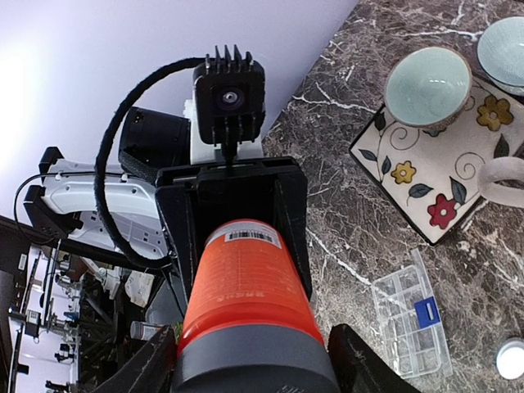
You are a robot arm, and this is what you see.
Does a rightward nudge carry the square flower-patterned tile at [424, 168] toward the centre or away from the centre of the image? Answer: away from the centre
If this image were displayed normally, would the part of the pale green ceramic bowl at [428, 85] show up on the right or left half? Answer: right
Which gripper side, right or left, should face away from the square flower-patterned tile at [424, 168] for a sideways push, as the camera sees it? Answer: left
